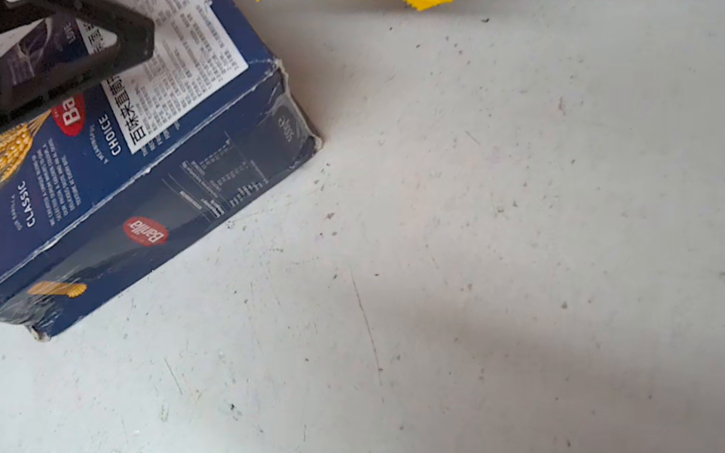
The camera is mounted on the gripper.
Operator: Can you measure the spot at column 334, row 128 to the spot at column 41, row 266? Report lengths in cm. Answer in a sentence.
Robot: That's roughly 17.2 cm.
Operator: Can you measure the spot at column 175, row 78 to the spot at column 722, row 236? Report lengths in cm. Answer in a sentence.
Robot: That's roughly 23.2 cm.
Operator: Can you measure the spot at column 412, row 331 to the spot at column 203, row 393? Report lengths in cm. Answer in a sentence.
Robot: That's roughly 10.6 cm.
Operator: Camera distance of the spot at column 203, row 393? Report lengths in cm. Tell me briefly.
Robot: Somewhere near 24.9 cm.
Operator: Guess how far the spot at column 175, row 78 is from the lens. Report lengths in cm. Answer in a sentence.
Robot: I'd estimate 23.0 cm.
